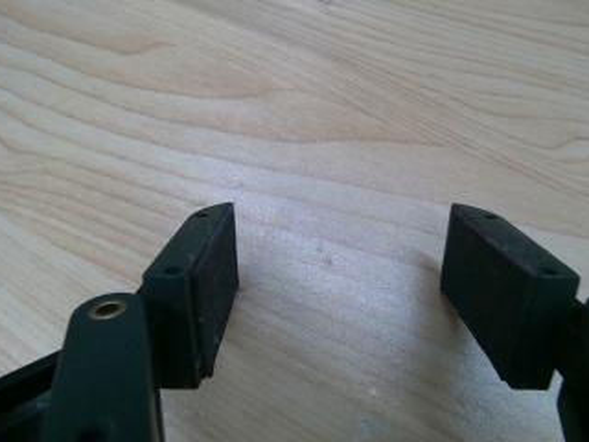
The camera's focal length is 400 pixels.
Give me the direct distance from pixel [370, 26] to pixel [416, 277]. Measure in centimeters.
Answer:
Best guess: 10.8 cm.
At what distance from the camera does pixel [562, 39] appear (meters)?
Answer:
0.157 m.
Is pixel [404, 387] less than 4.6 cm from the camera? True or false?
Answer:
false
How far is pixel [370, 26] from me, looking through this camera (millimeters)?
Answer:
Approximately 162 mm.
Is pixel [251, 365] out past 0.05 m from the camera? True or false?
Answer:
true
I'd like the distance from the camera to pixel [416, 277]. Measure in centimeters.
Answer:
I'd estimate 10.9 cm.
